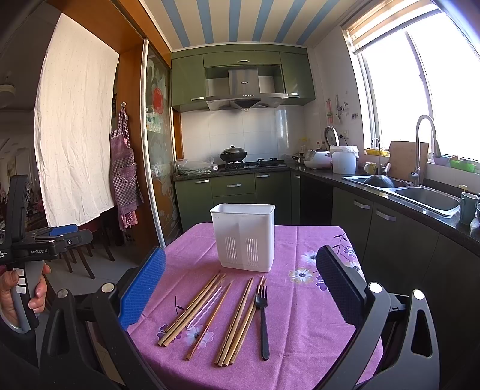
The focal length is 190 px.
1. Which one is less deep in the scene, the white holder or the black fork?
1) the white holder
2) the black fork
2
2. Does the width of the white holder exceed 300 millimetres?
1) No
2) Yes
1
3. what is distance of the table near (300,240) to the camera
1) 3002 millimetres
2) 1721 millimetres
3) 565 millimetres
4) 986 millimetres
3
